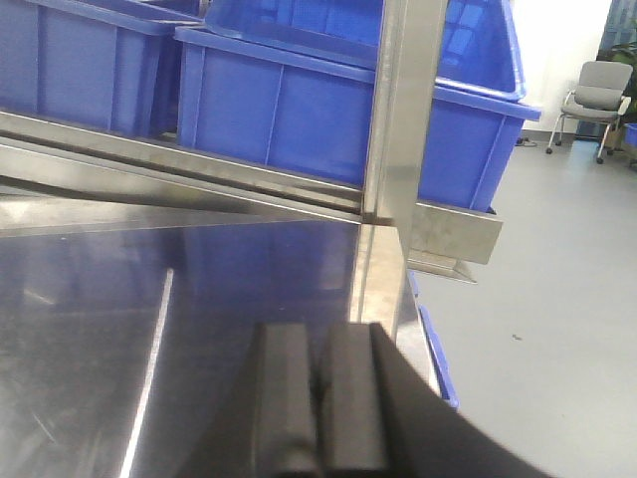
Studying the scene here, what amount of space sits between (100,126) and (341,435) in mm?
668

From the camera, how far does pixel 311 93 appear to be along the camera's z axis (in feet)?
2.106

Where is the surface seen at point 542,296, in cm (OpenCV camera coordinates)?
(98.5, 32.1, 216.5)

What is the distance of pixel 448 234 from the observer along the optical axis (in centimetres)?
67.5

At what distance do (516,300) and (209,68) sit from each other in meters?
1.850

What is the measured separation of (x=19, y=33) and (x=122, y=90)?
5.53 inches

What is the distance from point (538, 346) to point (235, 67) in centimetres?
163.4

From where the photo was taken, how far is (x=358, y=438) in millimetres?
82

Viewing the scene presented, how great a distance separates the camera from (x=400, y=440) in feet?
0.245

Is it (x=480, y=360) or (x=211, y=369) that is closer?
(x=211, y=369)

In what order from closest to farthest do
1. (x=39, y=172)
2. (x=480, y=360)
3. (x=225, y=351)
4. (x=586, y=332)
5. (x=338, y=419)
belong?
1. (x=338, y=419)
2. (x=225, y=351)
3. (x=39, y=172)
4. (x=480, y=360)
5. (x=586, y=332)

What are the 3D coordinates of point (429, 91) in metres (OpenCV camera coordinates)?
(0.127, -0.150, 0.560)

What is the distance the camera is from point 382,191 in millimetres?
609

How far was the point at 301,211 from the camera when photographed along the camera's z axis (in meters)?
0.626

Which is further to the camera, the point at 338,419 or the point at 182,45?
the point at 182,45

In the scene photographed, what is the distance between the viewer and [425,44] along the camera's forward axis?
1.778 feet

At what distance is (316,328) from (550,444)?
1.304 metres

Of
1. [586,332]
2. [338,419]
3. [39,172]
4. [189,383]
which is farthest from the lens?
[586,332]

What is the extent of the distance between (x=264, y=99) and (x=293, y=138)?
0.210ft

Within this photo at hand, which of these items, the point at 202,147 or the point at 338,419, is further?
the point at 202,147

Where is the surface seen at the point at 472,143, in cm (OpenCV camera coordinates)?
(20.6, -10.6, 65.9)

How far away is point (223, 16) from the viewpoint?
67.0 cm

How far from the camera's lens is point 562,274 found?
7.801ft
